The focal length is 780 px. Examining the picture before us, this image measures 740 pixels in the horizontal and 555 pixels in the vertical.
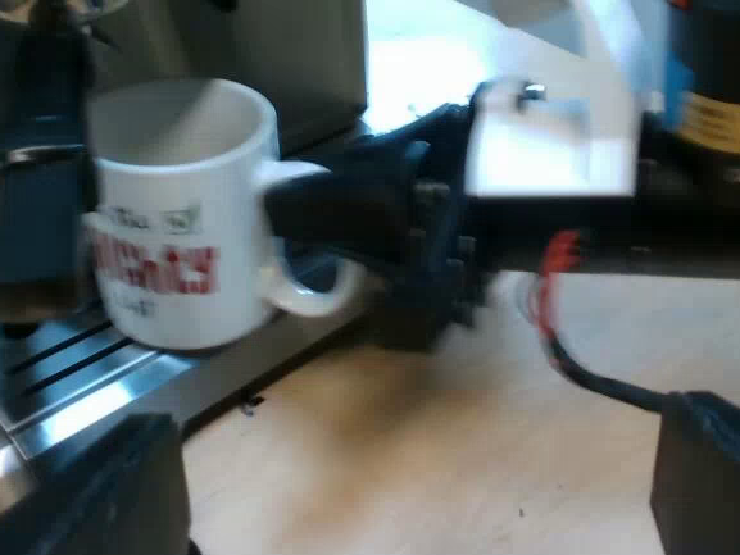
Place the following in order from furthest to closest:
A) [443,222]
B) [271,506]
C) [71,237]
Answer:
[271,506], [443,222], [71,237]

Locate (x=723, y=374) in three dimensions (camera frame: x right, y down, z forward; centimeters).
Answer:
(19.9, 5.5, 43.3)

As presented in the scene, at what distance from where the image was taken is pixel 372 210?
0.907 feet

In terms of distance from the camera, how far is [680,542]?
0.360 feet

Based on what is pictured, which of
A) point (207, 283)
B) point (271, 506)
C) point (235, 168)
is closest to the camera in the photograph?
point (235, 168)

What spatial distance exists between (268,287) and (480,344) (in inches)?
5.73

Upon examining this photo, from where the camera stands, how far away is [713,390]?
1.392 feet

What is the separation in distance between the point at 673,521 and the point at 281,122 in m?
0.403

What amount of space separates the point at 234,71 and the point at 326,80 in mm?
74

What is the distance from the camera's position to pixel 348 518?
1.156ft

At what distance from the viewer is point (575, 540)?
0.350m

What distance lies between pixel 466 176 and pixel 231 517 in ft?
0.635

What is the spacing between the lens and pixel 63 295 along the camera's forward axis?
19.0cm

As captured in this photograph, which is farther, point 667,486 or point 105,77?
point 105,77

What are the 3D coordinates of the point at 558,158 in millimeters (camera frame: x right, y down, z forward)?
(59, -38, 245)

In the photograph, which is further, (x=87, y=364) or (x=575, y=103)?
(x=87, y=364)

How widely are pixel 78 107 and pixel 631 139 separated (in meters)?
0.165

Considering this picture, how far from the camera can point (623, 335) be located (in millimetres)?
454

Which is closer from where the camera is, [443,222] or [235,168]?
[443,222]

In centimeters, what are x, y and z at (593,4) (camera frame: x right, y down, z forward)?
(6.4, -7.8, 22.4)

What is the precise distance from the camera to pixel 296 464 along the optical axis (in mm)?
373

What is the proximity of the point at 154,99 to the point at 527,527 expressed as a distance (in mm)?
254

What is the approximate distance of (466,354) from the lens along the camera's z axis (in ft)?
1.424
